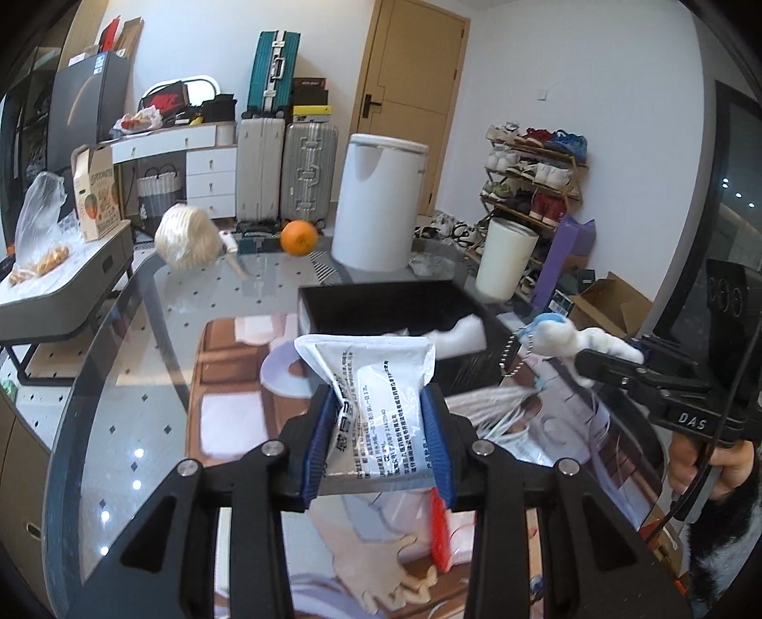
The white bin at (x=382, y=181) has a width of 5.2 inches.
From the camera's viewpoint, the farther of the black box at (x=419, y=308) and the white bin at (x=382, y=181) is the white bin.
